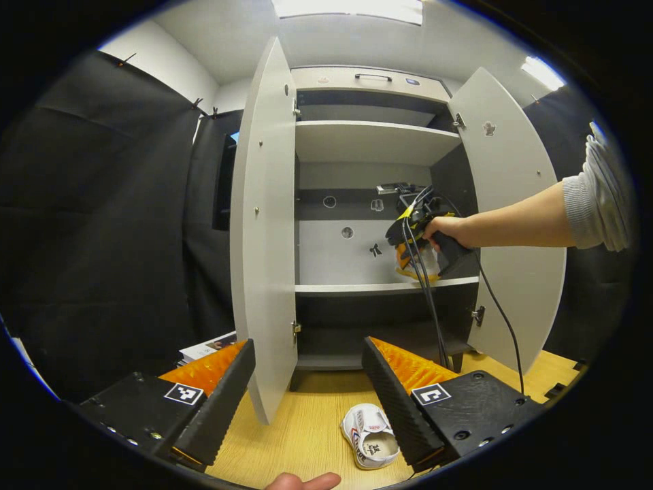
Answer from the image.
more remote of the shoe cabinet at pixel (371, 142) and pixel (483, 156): shoe cabinet at pixel (371, 142)
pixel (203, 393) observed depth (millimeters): 62
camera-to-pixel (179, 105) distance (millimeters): 665
